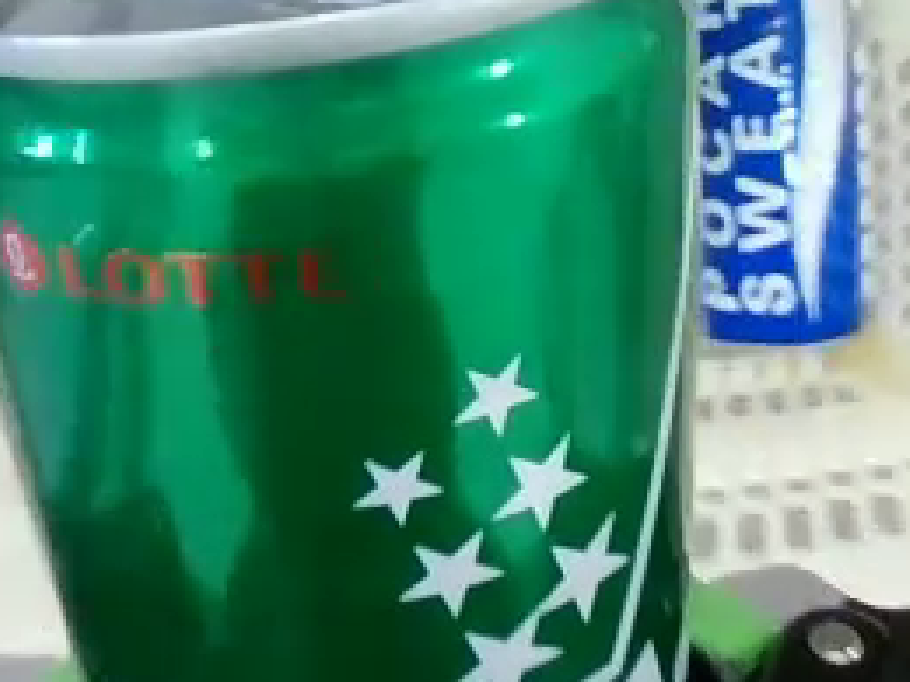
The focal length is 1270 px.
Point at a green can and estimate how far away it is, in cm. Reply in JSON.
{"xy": [313, 141], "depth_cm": 7.8}
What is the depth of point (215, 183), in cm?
8.0
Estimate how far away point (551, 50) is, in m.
0.080
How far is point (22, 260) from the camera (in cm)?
8.9
